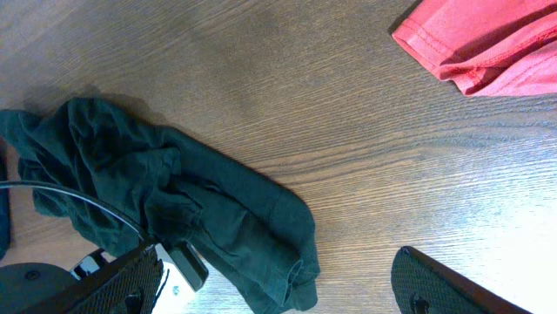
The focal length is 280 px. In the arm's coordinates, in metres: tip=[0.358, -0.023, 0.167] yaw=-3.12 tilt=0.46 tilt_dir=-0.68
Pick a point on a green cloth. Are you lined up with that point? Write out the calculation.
Green cloth: at (202, 201)
Where the gripper would land: (345, 170)
Error right in the image: about -0.149 m
Error up in the image: about -0.043 m
Image right, in the arm's axes = (cos(yaw), sin(yaw)) = (cos(-3.12), sin(-3.12)) = (-1.000, -0.022)
Image up, in the arm's axes = (-sin(yaw), cos(yaw)) = (0.022, -1.000)
Move = error right * image right + error up * image up = -0.149 * (-1.000, -0.022) + (-0.043) * (0.022, -1.000) = (0.148, 0.046) m
New position = tip + move = (0.358, -0.023) + (0.148, 0.046) = (0.506, 0.023) m
Distance to move = sqrt(0.148^2 + 0.046^2) = 0.155 m
Lined up (within 0.02 m)? 0.155 >= 0.02, so no
